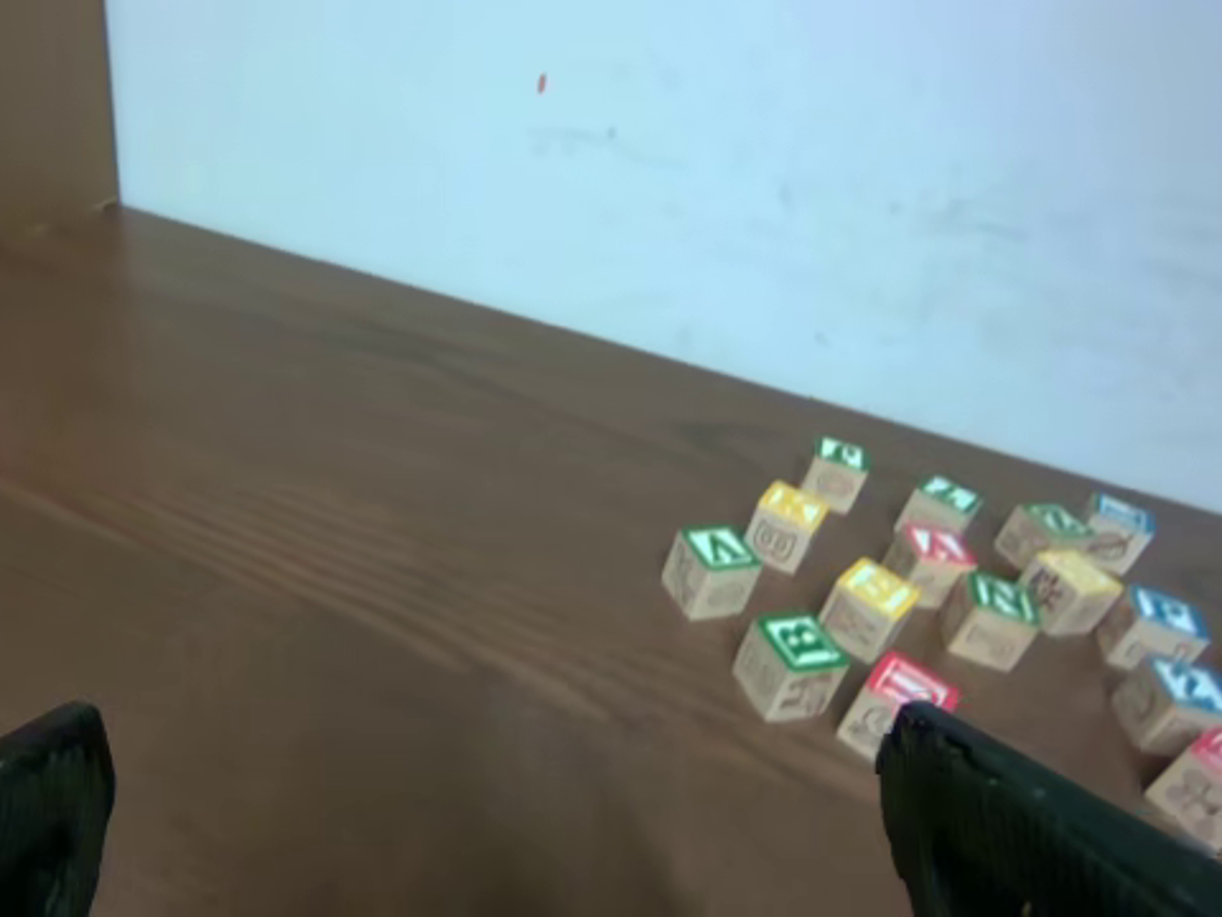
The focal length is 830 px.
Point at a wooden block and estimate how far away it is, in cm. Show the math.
Location: (793, 663)
Edge pixels: (755, 625), (821, 709)
Size in pixels = sqrt((821 - 755)**2 + (709 - 625)**2) = 107 px
True size ~ 4.4 cm
Depth = focal length * true size / size in pixels = 830 * 4.4 / 107 = 34.1 cm
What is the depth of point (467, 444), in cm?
47.9
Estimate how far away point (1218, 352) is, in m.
0.51
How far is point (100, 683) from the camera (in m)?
0.30
